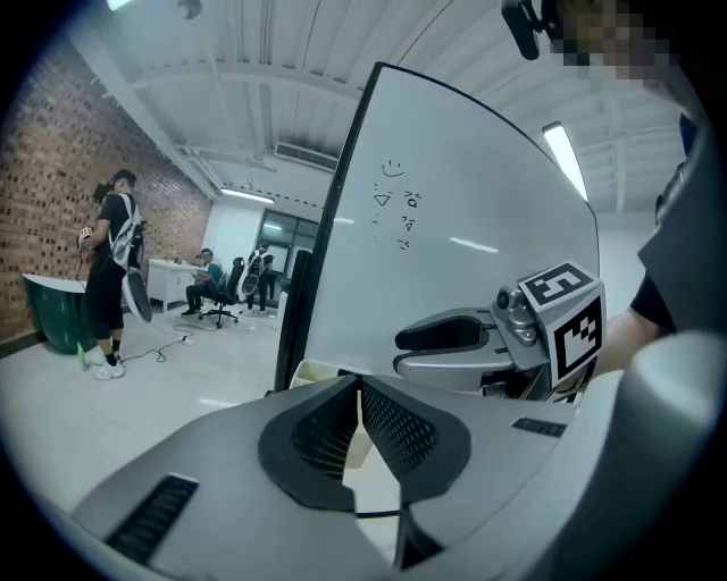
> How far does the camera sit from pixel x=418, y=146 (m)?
The depth is 0.270 metres.
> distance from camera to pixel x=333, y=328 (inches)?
Looks like 10.3 inches.
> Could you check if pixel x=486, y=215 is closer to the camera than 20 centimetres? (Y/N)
N.
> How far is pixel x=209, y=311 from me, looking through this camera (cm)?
239.9 centimetres.
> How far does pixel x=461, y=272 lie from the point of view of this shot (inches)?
Maybe 11.2 inches.
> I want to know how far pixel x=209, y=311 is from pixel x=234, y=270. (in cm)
I get 86.6 centimetres.
